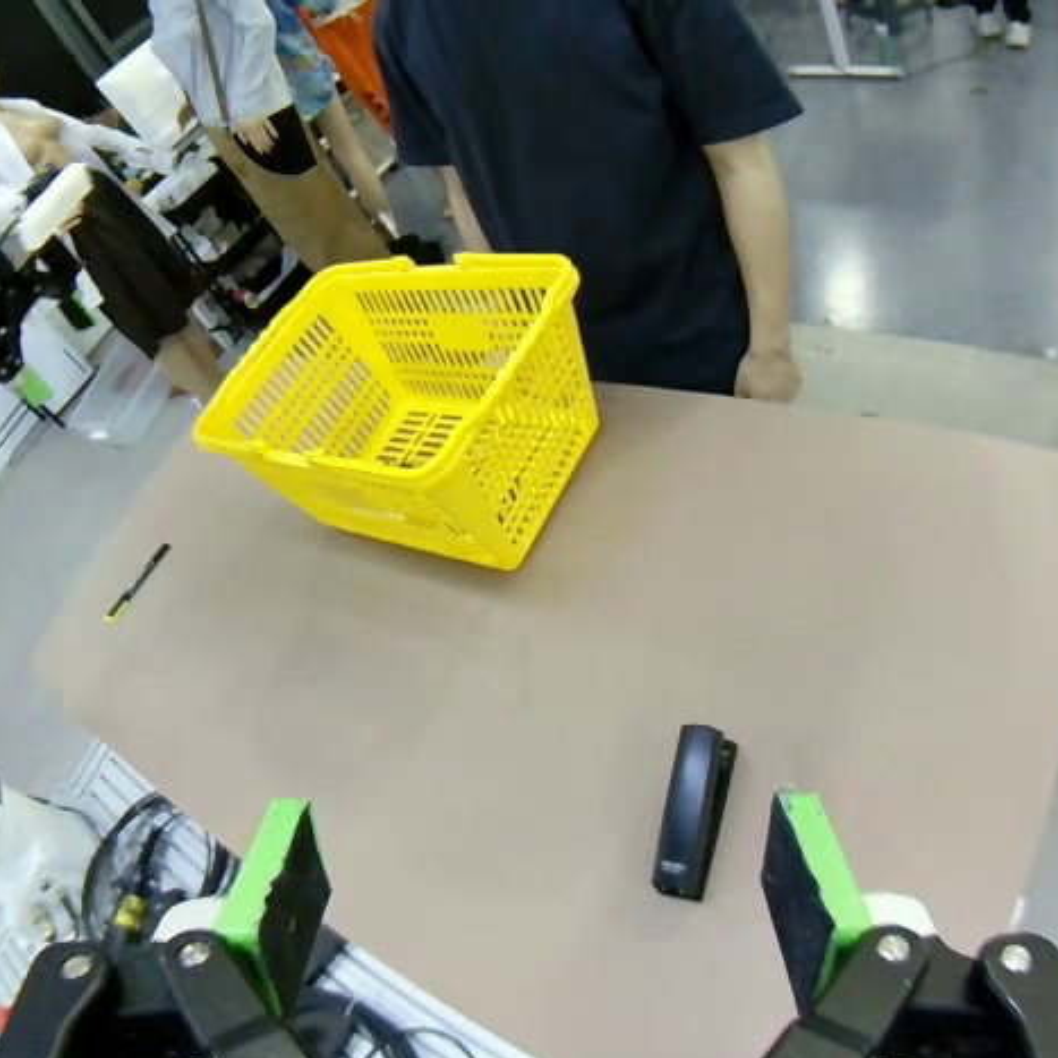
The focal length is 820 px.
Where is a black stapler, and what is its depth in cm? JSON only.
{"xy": [703, 753], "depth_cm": 53.7}
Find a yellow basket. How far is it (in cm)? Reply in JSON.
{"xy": [415, 402], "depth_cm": 94.7}
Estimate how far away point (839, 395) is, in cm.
192.7
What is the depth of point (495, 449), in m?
0.655
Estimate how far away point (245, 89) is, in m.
1.789
